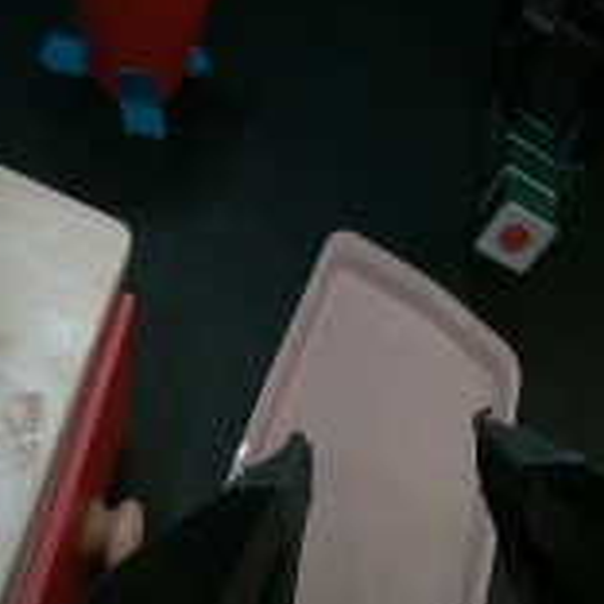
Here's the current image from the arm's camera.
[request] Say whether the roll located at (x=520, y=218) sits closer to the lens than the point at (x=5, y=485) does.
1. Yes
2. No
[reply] 2. No
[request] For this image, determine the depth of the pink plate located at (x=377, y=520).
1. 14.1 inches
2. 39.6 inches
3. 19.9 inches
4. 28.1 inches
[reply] 1. 14.1 inches
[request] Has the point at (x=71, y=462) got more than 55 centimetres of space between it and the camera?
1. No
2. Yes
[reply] 1. No
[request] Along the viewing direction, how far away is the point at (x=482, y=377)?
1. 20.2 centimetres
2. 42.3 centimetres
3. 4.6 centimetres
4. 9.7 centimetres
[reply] 2. 42.3 centimetres
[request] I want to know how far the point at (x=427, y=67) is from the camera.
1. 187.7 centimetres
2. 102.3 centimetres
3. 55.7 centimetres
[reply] 3. 55.7 centimetres
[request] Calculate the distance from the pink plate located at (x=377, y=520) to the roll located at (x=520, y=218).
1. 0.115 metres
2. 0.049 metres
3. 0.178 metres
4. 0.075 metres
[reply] 3. 0.178 metres
